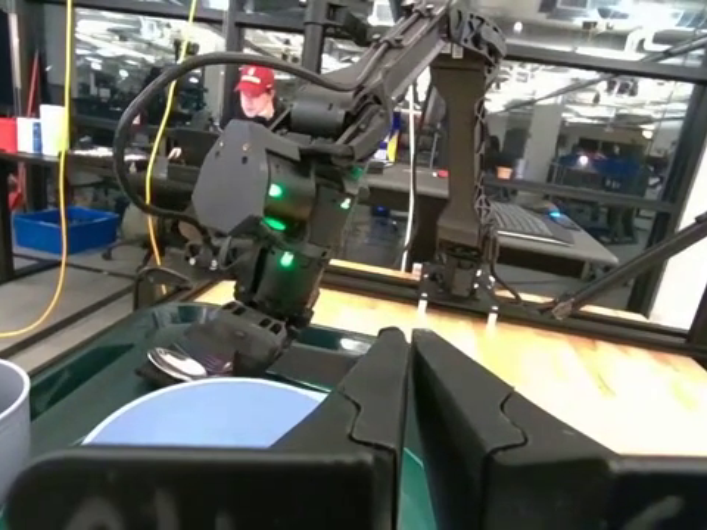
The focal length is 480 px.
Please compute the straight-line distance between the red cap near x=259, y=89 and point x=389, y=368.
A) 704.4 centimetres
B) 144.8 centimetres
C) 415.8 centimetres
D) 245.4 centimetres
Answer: D)
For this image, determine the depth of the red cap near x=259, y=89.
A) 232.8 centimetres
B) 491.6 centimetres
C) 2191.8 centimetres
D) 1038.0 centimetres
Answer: A)
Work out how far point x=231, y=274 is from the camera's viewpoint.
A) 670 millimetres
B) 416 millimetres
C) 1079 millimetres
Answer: B)
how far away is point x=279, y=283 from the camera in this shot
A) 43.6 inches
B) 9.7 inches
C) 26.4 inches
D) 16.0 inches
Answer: D)
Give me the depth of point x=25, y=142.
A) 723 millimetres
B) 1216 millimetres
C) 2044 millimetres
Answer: C)
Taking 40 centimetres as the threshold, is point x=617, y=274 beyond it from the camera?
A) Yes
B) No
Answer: A)
